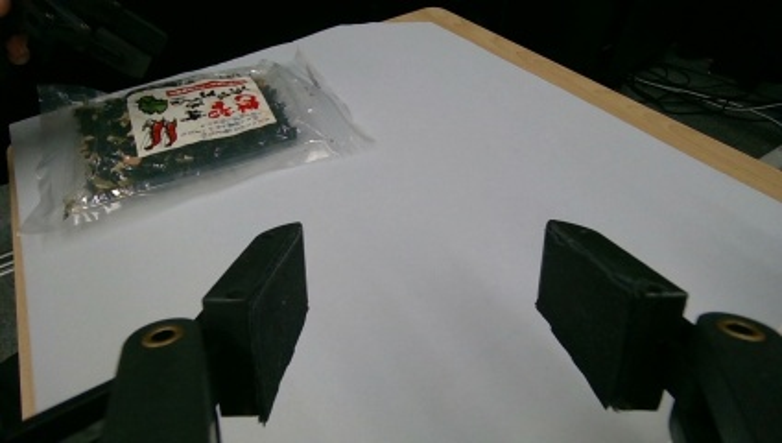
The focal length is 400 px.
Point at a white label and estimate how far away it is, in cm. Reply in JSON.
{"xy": [207, 109], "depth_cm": 37.9}
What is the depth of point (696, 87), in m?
1.649
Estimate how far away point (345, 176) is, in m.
0.348
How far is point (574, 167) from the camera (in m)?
0.350
